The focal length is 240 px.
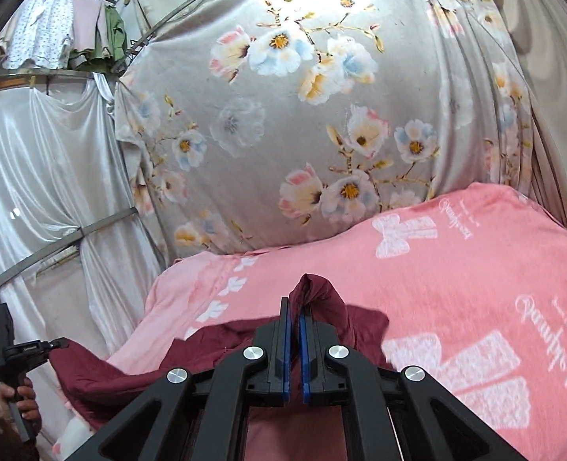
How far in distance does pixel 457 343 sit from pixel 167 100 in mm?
1168

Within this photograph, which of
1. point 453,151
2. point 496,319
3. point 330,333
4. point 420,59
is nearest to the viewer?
point 330,333

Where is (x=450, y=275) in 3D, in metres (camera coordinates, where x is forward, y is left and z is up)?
(0.456, -0.382, -0.099)

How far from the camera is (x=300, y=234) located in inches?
38.83

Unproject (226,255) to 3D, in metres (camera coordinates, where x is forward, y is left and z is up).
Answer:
(1.115, 0.266, -0.114)

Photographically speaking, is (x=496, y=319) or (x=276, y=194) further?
(x=276, y=194)

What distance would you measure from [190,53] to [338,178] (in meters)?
0.769

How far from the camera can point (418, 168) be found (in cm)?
78.8

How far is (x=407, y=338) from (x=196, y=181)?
90.9 centimetres

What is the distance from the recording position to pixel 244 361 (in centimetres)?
7.2

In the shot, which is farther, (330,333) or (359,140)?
(359,140)

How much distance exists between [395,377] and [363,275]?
0.586 m

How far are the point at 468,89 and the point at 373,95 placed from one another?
0.379 metres

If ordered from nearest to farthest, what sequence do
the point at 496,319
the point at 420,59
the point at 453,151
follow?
1. the point at 496,319
2. the point at 420,59
3. the point at 453,151

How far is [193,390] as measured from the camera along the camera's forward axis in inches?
2.49

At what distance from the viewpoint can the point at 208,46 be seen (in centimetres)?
69.3

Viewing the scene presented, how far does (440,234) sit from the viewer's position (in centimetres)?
64.3

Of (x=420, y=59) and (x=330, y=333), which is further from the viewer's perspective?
(x=420, y=59)

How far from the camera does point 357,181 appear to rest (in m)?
0.856

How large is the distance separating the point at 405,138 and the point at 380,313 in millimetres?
635

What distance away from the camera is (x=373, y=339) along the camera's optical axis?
376mm

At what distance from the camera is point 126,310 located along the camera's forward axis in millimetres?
810

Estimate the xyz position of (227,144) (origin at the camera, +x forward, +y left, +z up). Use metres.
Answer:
(0.842, 0.207, 0.314)
